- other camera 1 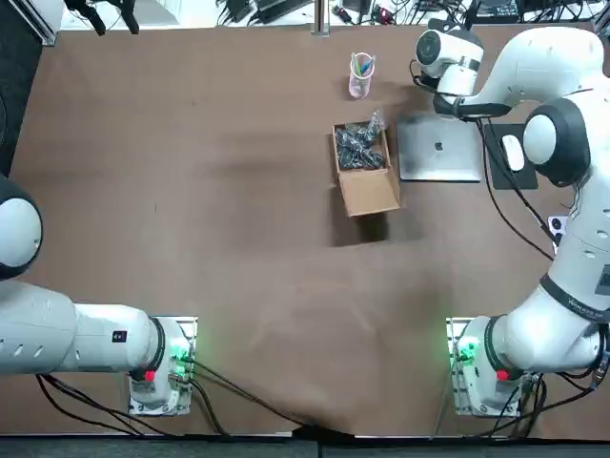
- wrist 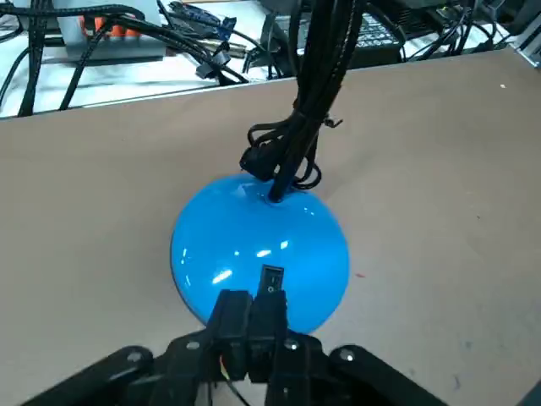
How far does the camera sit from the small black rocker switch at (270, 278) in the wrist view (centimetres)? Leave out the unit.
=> 21.2
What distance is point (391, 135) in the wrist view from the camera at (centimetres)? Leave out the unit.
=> 37.9
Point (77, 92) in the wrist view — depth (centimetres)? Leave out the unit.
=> 30.5
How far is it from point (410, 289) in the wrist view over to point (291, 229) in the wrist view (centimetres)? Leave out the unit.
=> 11.5
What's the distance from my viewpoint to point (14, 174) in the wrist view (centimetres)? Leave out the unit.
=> 24.1
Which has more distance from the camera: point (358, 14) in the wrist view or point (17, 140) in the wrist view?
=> point (17, 140) in the wrist view
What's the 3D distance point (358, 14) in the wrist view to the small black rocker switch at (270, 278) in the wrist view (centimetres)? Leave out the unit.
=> 15.4
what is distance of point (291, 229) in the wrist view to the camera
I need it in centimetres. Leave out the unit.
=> 26.3
